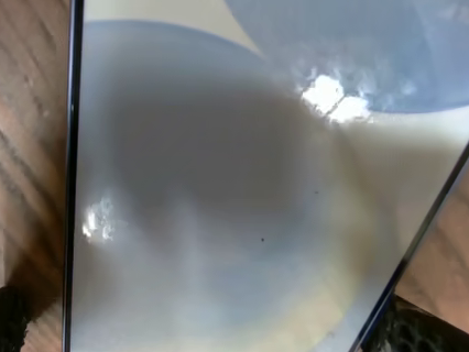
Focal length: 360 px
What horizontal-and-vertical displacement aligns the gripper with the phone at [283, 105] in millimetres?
right 18, then up 54

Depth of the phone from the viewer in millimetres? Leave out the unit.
72

